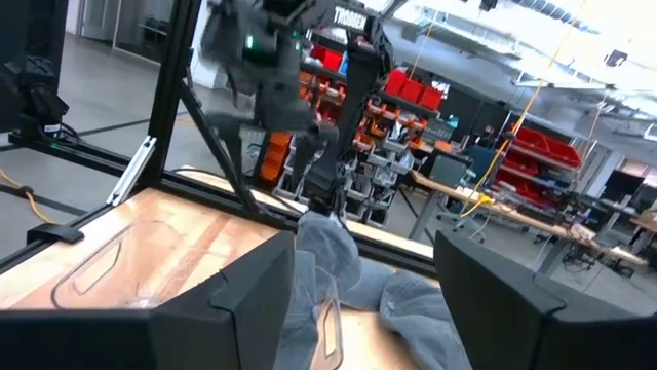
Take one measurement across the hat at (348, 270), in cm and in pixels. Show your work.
Physical size ≈ 18.8 cm
Edge pixels: (298, 227), (380, 298)
Size in pixels = √((380 - 298)² + (298 - 227)²) = 108 px
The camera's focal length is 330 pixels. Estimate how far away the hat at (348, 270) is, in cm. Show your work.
Depth = focal length · physical size / size in pixels = 330 · 18.8 / 108 = 57.4 cm
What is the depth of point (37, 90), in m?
0.657
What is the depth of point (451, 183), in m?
2.432
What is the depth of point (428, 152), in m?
2.478
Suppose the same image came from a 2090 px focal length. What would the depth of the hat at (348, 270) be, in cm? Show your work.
Depth = focal length · physical size / size in pixels = 2090 · 18.8 / 108 = 363.8 cm
